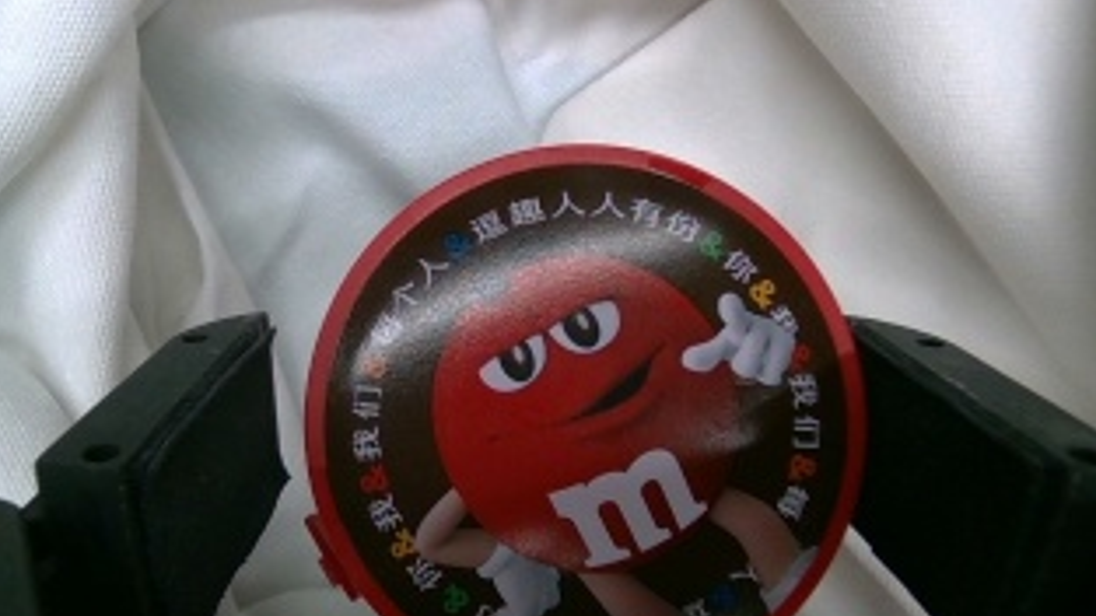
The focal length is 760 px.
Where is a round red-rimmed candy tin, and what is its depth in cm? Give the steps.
Pixel: (586, 386)
Opposite edges: (309, 425), (863, 425)
Span in the image = 863 - 309 = 554 px
Actual span ~ 5.7 cm
Depth = focal length * actual span / span in the image = 760 * 5.7 / 554 = 7.8 cm
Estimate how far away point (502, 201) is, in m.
0.077
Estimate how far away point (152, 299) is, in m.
0.143
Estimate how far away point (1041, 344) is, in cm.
14.8
